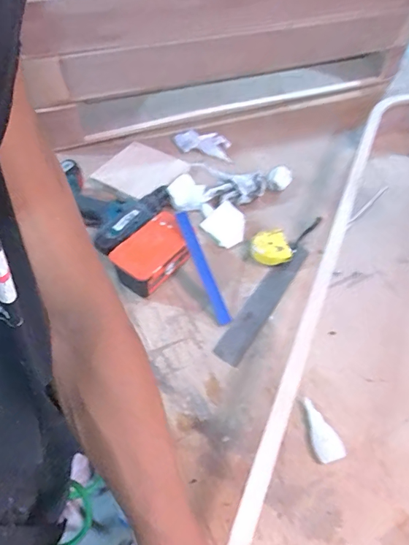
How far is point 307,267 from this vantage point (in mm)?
767

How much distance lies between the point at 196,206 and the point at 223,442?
1.489 ft

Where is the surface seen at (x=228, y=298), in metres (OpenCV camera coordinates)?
(0.041, 0.044, 0.719)

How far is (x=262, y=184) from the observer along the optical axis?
856 mm

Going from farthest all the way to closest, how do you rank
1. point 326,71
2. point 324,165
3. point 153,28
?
point 326,71 > point 324,165 > point 153,28

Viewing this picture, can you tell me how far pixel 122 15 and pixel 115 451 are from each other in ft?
2.677

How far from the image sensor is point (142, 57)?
0.904 m

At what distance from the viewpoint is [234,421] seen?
0.589 m

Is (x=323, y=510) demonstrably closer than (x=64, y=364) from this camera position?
No

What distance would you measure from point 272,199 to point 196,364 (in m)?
0.406

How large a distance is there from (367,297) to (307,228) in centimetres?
17.1

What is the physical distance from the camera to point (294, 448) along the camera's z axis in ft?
1.868

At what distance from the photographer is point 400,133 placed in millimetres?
1025

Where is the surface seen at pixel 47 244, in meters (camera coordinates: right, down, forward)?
(-0.111, -0.020, 0.300)

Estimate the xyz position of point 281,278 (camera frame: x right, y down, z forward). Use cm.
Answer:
(13.6, 1.1, 75.1)

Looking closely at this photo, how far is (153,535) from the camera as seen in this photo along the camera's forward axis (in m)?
0.343

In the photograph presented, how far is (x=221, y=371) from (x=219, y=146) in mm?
541

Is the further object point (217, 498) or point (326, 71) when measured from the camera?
point (326, 71)

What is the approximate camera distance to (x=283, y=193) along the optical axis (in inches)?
35.02

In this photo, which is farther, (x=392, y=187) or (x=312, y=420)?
(x=392, y=187)

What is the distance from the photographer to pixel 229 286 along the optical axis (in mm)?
730

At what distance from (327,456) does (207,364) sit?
205 millimetres

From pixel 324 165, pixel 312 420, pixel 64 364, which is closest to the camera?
pixel 64 364
